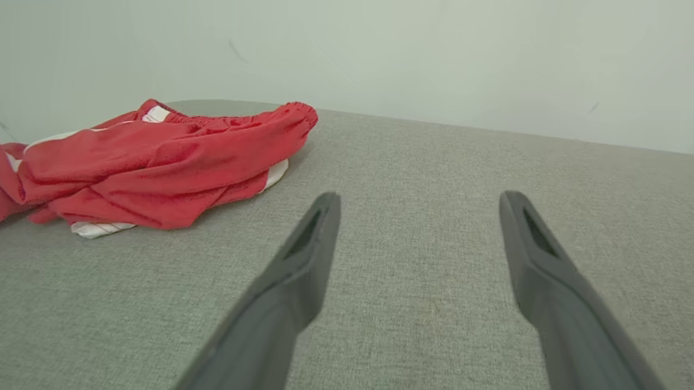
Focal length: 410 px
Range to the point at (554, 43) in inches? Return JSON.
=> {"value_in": 20.5}
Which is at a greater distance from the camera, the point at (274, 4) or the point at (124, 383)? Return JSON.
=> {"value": "point at (274, 4)"}
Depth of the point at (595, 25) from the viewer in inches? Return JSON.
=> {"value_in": 19.6}
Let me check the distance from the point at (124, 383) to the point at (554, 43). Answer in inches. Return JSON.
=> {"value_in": 23.1}
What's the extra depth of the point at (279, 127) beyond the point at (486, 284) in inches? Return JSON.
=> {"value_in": 2.6}
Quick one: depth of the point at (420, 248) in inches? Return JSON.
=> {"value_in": 10.1}
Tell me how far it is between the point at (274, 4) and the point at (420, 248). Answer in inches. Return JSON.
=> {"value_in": 18.1}
